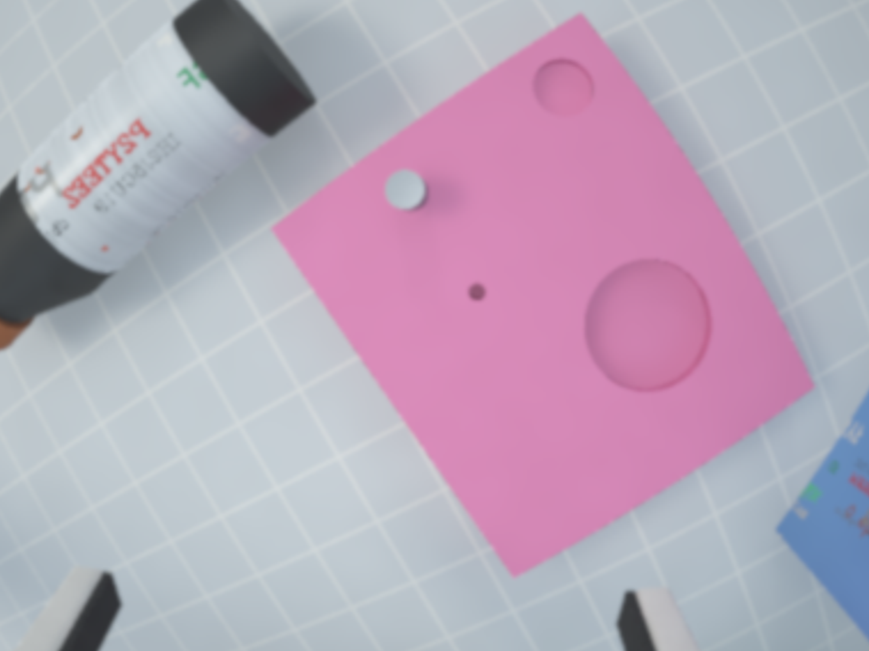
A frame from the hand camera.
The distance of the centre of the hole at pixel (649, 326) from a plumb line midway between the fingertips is 3 inches.
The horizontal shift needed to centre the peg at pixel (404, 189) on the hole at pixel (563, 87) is 2 inches.
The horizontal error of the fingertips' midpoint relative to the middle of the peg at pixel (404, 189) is 3 inches.
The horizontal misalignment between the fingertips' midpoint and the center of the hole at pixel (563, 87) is 5 inches.
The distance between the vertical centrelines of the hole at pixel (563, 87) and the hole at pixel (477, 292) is 2 inches.
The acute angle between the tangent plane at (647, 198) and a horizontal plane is 0 deg.
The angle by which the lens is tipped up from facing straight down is 8 deg.
